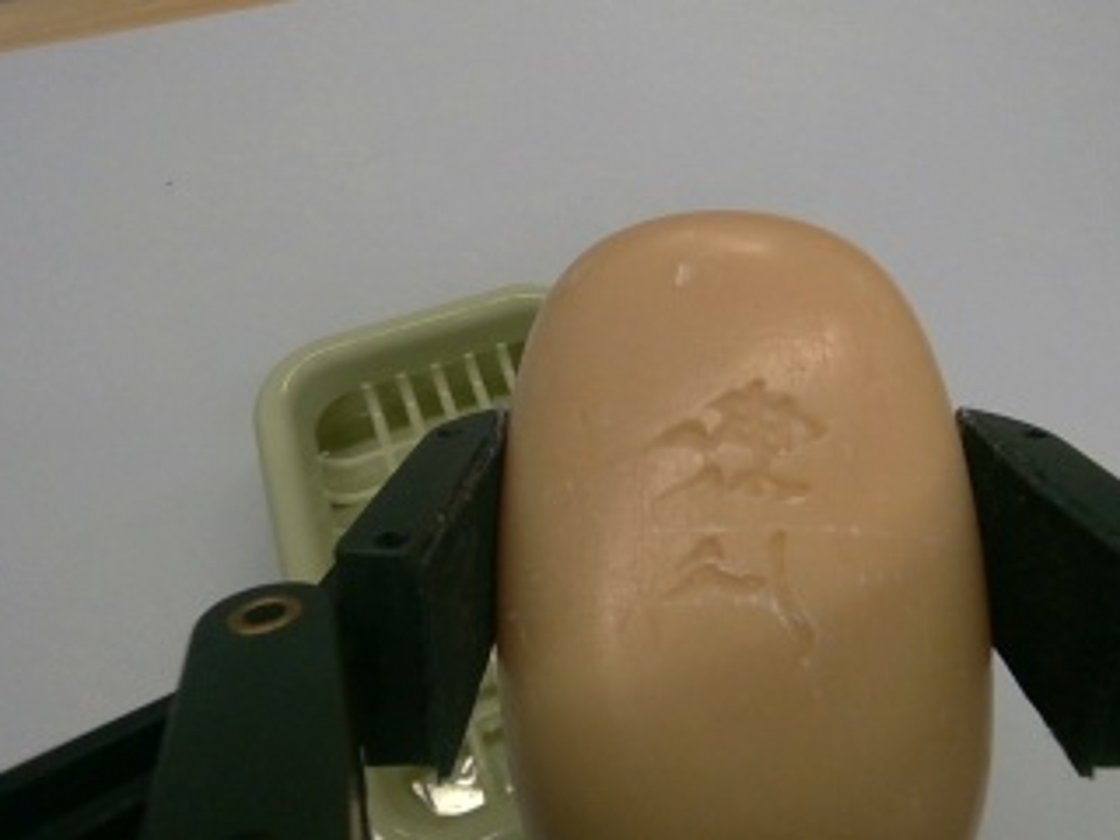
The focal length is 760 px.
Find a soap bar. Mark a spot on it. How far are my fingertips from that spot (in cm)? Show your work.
Where the fingertips would meet: at (716, 470), depth ≈ 11.4 cm
Soap bar: at (747, 652), depth ≈ 7.3 cm
Ahead = object depth − fingertip depth = 7.3 − 11.4 = -4.1 cm
Right of the fingertips ≈ 0.0 cm
Down from the fingertips ≈ 1.5 cm
Distance = √(ahead² + right² + down²) = √((-4.1)² + 0.0² + 1.5²) = 4.4 cm
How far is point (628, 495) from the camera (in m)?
0.08
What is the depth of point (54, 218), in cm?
23.6
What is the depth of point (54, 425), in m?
0.20
